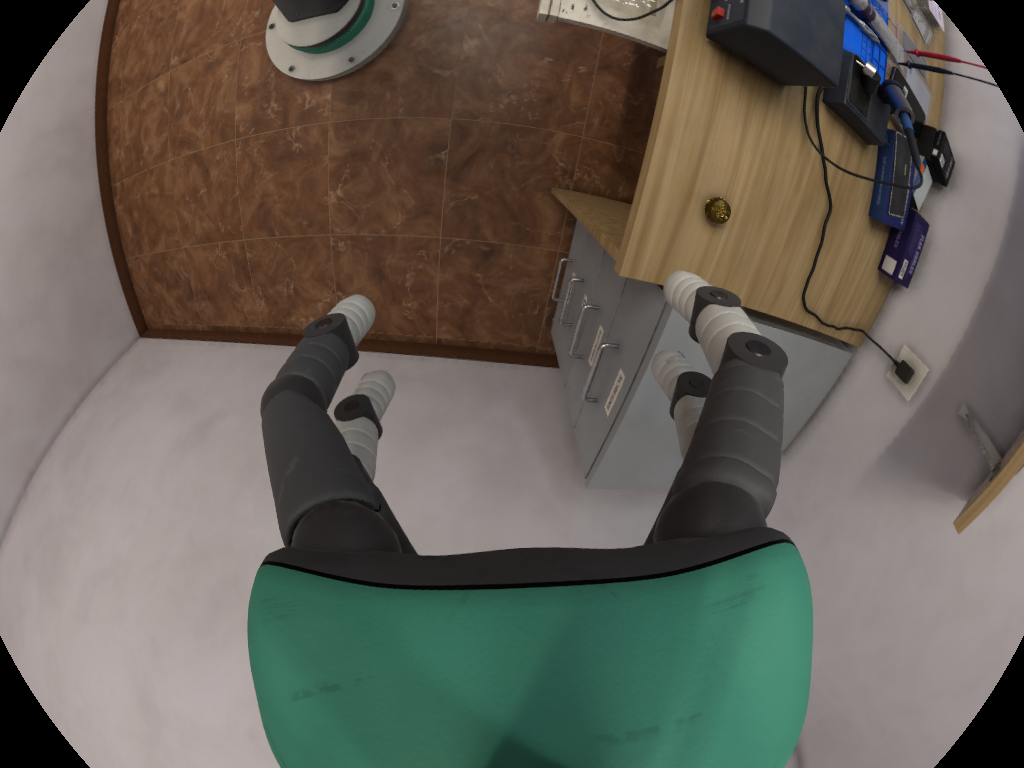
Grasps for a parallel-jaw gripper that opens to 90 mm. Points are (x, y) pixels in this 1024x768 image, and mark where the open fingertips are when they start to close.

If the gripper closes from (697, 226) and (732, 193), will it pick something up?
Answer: Yes

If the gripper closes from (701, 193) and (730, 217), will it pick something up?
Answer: Yes

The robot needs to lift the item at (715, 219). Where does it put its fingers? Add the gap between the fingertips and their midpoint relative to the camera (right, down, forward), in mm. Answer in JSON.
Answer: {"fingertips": [[707, 227], [721, 190]], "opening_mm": 54, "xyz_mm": [256, -220, 343]}

